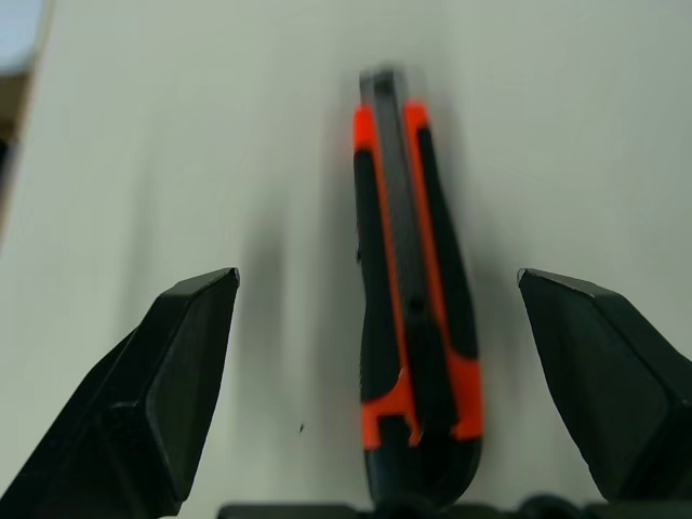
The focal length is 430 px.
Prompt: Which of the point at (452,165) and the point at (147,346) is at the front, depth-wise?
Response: the point at (147,346)

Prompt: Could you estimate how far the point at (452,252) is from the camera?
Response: 10.7 cm

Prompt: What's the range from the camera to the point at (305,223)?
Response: 12.8 cm

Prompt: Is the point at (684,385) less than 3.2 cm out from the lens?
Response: no

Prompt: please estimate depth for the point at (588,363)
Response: 7.6 cm

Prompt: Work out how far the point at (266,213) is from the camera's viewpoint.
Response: 13.0 cm

